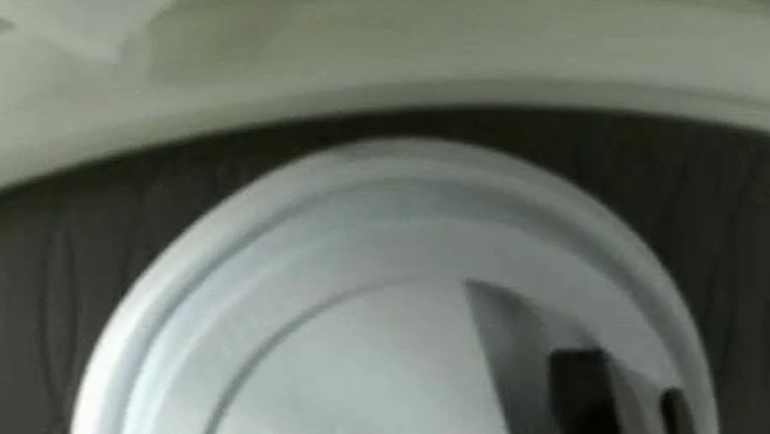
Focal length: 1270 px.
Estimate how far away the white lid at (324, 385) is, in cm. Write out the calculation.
Physical span ≈ 8.4 cm
Opposite edges: (72, 422), (697, 333)
Span in the image = √((697 - 72)² + (422 - 333)²) = 631 px
Distance = focal length × physical span / span in the image = 1270 × 8.4 / 631 = 16.9 cm
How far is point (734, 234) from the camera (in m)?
0.186
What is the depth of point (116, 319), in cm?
16.6
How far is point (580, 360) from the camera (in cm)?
16.0
